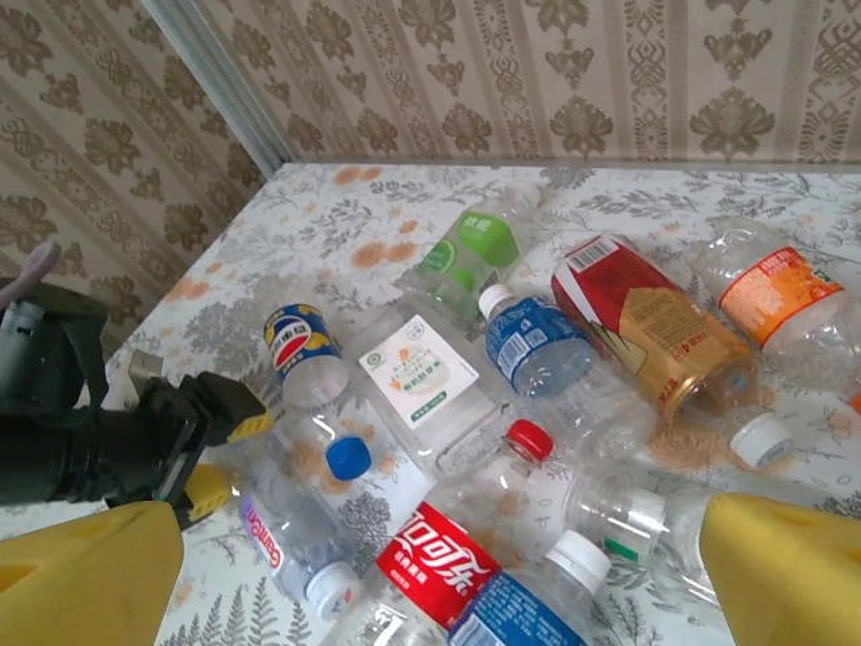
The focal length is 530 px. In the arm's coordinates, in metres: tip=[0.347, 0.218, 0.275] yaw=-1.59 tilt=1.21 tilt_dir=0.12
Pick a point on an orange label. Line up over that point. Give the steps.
Orange label: at (782, 285)
Spot straight below the gripper: below the image
Gap right in the image ≈ 0.158 m
Gap up in the image ≈ 0.197 m
Image right, in the arm's axes = (cos(yaw), sin(yaw)) = (cos(-1.59), sin(-1.59)) = (-0.019, -1.000)
Image up, in the arm's axes = (-sin(yaw), cos(yaw)) = (1.000, -0.019)
Move = gap right × image right + gap up × image up = 0.158 × (-0.019, -1.000) + 0.197 × (1.000, -0.019) = (0.194, -0.162) m
New position = tip + move = (0.347, 0.218) + (0.194, -0.162) = (0.541, 0.056) m
Length of the move = √(0.194² + (-0.162)²) = 0.253 m
Lined up already (within 0.02 m)? 0.253 ≥ 0.02, so no
